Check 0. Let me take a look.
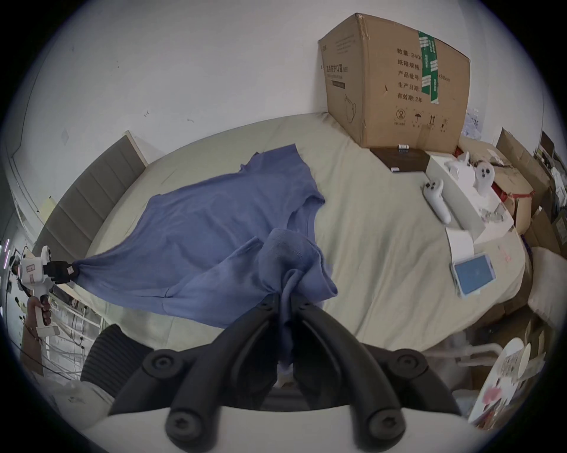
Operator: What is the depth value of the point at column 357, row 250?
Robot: roughly 0.288 m
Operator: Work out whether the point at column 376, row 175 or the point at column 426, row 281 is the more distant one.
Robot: the point at column 376, row 175
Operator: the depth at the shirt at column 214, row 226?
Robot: roughly 0.382 m
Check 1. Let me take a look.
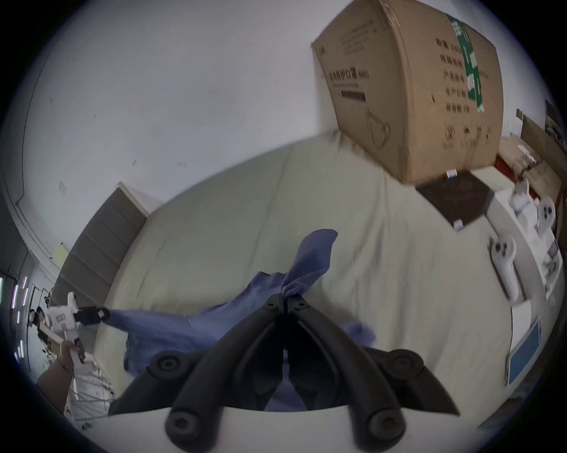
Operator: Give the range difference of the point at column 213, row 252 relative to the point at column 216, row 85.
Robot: roughly -0.151 m
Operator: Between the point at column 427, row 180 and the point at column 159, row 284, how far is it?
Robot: roughly 0.863 m
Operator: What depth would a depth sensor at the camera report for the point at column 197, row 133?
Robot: roughly 0.755 m
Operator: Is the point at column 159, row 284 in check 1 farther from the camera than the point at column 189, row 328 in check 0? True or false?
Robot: true
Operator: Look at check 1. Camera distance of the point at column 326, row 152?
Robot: roughly 0.614 m
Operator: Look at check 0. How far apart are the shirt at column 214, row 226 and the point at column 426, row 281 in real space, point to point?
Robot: roughly 0.461 m
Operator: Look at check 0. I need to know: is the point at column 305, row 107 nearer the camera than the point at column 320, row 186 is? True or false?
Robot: false
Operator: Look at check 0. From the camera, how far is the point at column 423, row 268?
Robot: roughly 0.232 m
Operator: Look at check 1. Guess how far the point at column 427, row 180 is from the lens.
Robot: roughly 0.335 m
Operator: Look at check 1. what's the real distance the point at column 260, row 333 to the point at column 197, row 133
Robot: roughly 1.003 m
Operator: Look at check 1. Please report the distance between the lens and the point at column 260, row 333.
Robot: roughly 0.067 m
